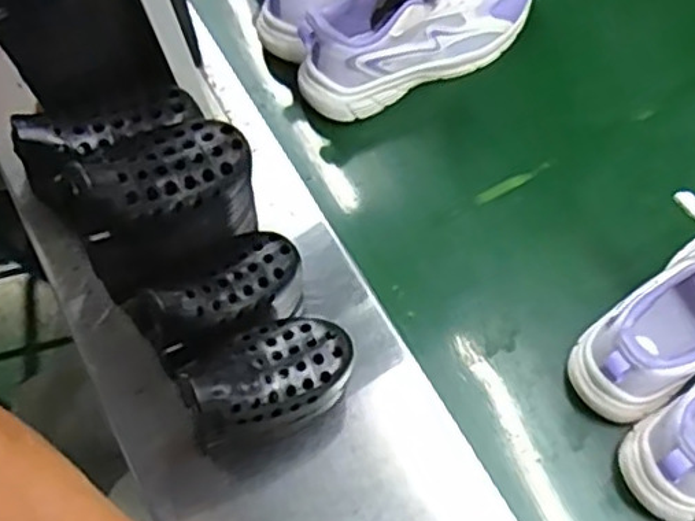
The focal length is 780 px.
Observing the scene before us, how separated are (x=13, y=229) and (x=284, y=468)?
3.947ft

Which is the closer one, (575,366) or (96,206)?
(96,206)

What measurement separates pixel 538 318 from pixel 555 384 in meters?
0.060

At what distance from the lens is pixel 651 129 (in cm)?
73.7

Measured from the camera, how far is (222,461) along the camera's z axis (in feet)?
2.012

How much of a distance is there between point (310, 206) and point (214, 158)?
0.498 ft

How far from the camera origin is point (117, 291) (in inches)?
23.93

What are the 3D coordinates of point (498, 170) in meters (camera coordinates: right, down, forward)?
(0.143, -0.085, 0.735)

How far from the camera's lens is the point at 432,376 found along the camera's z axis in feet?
2.151

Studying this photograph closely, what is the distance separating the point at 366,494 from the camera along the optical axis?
593mm

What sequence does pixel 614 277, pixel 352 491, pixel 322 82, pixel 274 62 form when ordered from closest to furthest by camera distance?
1. pixel 352 491
2. pixel 614 277
3. pixel 322 82
4. pixel 274 62

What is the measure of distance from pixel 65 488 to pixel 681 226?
0.547 m

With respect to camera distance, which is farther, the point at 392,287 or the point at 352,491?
the point at 392,287

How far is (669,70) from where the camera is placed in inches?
30.26

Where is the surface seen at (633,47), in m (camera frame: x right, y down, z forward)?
(0.290, -0.215, 0.782)

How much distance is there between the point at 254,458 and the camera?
0.614 meters

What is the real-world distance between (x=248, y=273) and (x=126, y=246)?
90mm

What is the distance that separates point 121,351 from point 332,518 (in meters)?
0.224

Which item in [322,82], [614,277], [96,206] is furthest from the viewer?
[322,82]

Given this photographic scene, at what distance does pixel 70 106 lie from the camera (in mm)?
717

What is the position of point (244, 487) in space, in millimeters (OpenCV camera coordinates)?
(-80, 177, 605)

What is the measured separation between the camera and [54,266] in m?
0.705

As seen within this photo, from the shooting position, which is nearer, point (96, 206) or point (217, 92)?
point (96, 206)
